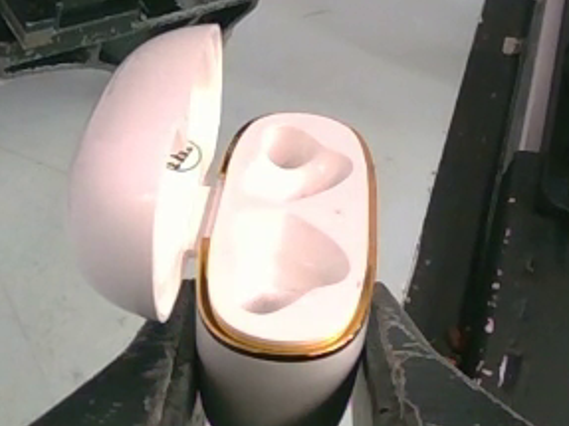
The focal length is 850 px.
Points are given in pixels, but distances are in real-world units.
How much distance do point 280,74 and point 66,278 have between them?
14.3 centimetres

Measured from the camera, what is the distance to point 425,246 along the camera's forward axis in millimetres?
357

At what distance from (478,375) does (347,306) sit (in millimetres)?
225

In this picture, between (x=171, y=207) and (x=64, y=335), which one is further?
(x=64, y=335)

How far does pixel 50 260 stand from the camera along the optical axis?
313mm

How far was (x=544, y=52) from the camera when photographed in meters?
0.437

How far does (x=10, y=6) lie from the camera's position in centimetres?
24.0

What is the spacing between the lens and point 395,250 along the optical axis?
1.138ft

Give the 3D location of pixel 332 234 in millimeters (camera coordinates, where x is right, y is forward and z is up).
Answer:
(6, 113, -3)

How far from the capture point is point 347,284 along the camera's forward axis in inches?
4.29

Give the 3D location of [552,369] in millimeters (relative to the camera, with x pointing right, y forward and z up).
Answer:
(102, 323, -59)

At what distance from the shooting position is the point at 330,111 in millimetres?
385

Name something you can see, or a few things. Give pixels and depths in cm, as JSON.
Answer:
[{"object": "white case", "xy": [286, 238], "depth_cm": 11.3}]

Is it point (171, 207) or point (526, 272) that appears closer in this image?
point (171, 207)

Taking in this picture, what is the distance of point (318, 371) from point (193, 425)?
0.055ft

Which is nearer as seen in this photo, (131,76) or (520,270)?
(131,76)

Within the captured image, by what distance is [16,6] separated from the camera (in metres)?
0.241

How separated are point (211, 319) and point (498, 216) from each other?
28.5 centimetres
